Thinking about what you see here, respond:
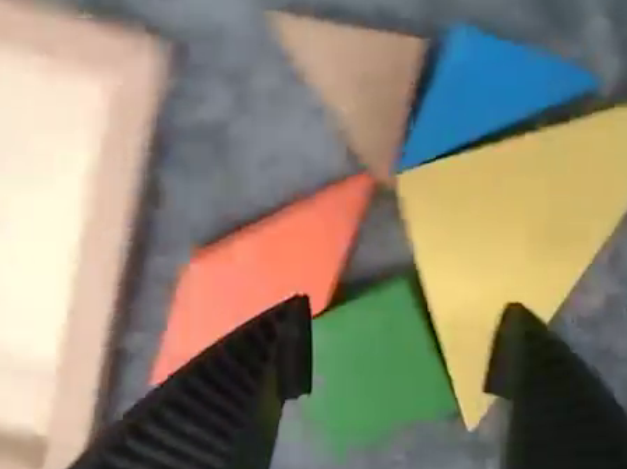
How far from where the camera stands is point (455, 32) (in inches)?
5.06

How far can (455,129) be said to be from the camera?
0.137 m

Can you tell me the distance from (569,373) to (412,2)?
81 millimetres

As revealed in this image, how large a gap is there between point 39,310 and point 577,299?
134 mm

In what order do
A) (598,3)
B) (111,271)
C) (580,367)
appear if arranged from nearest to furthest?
1. (580,367)
2. (598,3)
3. (111,271)

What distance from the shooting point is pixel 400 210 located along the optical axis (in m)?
0.150

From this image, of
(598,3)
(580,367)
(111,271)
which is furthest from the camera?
(111,271)

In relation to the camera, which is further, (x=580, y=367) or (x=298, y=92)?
(x=298, y=92)

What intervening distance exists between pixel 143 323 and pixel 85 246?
1.01 inches

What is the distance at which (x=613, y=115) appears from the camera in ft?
0.418

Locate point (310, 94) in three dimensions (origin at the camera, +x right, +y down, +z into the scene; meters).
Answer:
(-0.001, -0.032, 0.143)

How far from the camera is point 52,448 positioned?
17.5cm

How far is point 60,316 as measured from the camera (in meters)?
0.165

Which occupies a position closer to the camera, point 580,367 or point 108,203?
point 580,367

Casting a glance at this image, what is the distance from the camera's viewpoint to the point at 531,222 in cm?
13.8

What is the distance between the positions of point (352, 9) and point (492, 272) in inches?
2.62

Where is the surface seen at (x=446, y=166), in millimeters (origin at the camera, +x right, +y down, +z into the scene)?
(29, -15, 137)

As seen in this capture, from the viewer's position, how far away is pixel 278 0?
136mm

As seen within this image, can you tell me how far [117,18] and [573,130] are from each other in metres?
0.101

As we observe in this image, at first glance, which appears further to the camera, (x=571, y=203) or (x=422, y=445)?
(x=422, y=445)

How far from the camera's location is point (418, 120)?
13.8 centimetres

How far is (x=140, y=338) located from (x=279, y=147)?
0.064m

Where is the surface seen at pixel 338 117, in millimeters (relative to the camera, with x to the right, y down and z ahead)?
(6, -26, 142)
